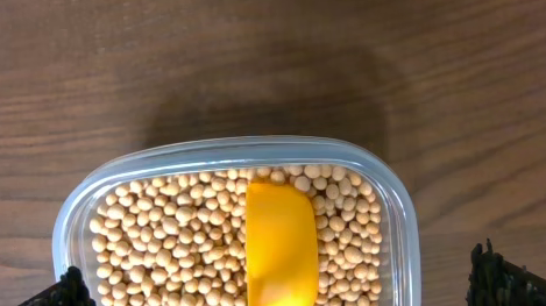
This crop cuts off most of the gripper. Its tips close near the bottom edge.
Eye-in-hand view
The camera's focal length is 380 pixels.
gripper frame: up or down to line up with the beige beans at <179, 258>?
down
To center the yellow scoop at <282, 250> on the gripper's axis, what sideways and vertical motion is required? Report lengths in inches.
0.2in right and 1.3in down
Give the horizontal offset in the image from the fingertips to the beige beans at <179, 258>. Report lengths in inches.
1.7in left
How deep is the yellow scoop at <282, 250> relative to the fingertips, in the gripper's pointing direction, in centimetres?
6.2cm
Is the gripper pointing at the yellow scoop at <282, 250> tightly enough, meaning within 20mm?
no
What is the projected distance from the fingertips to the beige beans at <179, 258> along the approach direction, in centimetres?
7.2cm
